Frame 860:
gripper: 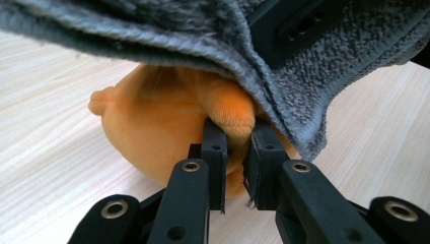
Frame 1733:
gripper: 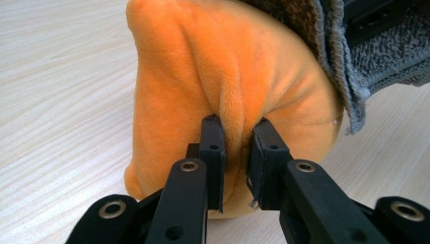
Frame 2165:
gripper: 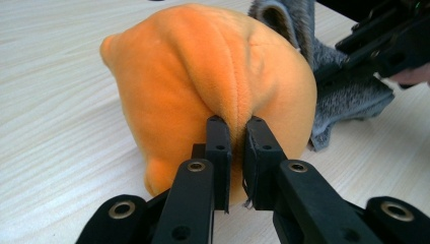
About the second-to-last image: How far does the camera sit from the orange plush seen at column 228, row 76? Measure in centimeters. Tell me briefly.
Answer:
Looks like 8.7 centimetres.
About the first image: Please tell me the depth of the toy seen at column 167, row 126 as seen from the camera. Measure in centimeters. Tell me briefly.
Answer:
Approximately 10.0 centimetres.
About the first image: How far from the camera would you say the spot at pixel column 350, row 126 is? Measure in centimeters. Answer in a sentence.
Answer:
I'd say 24.6 centimetres.
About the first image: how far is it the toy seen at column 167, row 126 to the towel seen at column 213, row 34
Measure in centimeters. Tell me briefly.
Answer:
About 4.5 centimetres.
